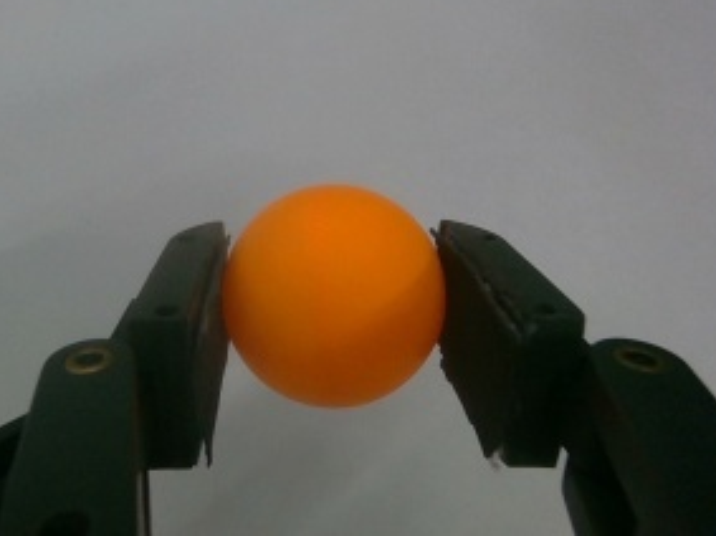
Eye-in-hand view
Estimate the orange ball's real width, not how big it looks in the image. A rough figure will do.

Best guess: 3 centimeters.

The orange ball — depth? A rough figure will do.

The camera is 7 centimeters from the orange ball.

